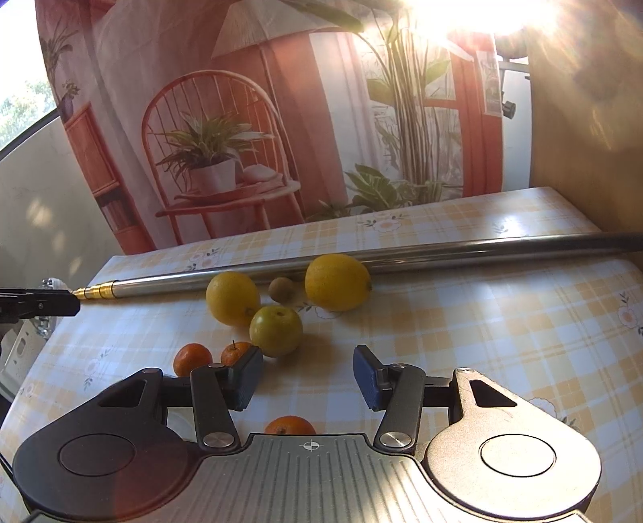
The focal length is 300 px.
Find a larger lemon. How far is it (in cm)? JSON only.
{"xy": [337, 288], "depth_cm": 27.0}
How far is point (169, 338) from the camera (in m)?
0.330
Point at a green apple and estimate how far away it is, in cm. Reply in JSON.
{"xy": [275, 329], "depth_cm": 25.1}
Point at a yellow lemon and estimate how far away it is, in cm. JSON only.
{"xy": [232, 297], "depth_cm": 28.9}
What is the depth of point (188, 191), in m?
0.789
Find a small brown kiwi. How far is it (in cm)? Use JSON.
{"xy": [281, 289], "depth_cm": 32.5}
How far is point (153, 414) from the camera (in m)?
0.063
